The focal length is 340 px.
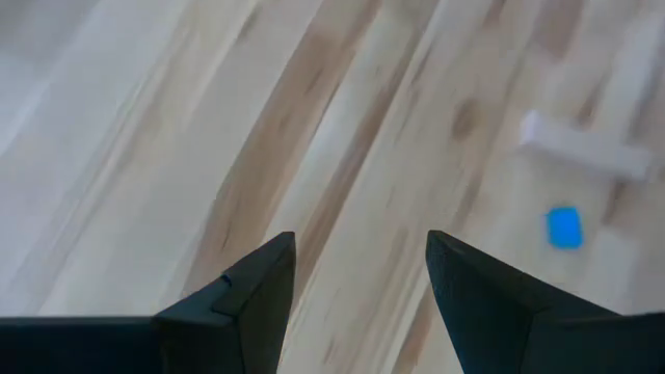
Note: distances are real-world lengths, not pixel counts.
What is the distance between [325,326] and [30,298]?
198mm

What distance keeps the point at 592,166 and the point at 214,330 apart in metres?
0.36

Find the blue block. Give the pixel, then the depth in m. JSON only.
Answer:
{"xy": [563, 225], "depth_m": 0.285}

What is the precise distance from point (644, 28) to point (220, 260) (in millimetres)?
454

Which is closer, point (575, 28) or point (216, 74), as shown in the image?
point (216, 74)

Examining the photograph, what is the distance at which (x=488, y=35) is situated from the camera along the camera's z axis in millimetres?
300

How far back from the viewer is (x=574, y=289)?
29.2 cm

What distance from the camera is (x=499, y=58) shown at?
30.0cm

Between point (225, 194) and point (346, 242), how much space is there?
0.10m

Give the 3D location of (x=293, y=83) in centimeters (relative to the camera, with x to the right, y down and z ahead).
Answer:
(-3.3, -8.4, 26.4)

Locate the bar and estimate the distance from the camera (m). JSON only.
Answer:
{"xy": [582, 145], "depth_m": 0.301}

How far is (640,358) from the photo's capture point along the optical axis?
0.133ft

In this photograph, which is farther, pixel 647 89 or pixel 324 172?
pixel 647 89

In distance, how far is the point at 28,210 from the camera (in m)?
0.22

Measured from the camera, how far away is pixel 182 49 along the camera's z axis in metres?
0.25

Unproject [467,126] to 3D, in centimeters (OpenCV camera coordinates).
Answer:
(11.3, -5.5, 28.8)

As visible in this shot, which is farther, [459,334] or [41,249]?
[41,249]

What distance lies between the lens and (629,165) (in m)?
0.31

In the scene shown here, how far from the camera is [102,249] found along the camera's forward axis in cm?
22.8
